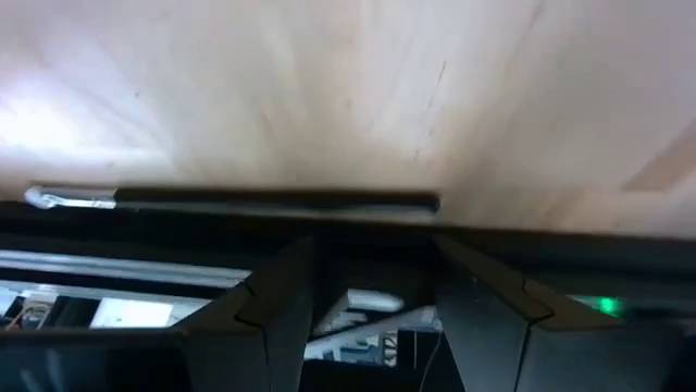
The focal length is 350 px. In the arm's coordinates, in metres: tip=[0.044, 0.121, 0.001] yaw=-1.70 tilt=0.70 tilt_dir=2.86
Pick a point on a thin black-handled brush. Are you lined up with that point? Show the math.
Thin black-handled brush: pixel (273, 198)
Where the gripper would land if lowered vertically: (379, 255)
Gap right in the image ≈ -0.037 m
Gap up in the image ≈ 0.001 m
Image right, in the arm's axes = (cos(yaw), sin(yaw)) = (cos(-1.70), sin(-1.70)) = (-0.129, -0.992)
Image up, in the arm's axes = (-sin(yaw), cos(yaw)) = (0.992, -0.129)
Move = gap right × image right + gap up × image up = -0.037 × (-0.129, -0.992) + 0.001 × (0.992, -0.129) = (0.006, 0.037) m
Target = tip + move = (0.044, 0.121) + (0.006, 0.037) = (0.050, 0.158) m
Distance to move = √(0.006² + 0.037²) = 0.037 m
Lined up (within 0.02 m)? 0.037 ≥ 0.02, so no
